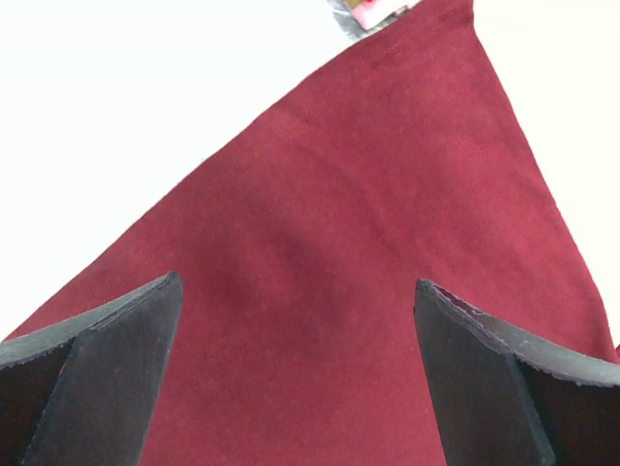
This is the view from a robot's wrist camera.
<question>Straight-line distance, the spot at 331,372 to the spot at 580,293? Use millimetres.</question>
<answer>about 223 millimetres</answer>
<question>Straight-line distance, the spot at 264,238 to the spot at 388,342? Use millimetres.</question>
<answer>about 118 millimetres</answer>
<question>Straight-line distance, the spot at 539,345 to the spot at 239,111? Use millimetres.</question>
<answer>about 193 millimetres</answer>
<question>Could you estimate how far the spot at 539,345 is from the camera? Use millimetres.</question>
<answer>about 84 millimetres</answer>
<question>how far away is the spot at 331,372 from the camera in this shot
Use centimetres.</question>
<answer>about 27.3 centimetres</answer>
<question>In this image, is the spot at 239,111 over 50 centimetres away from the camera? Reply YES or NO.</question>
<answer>NO</answer>
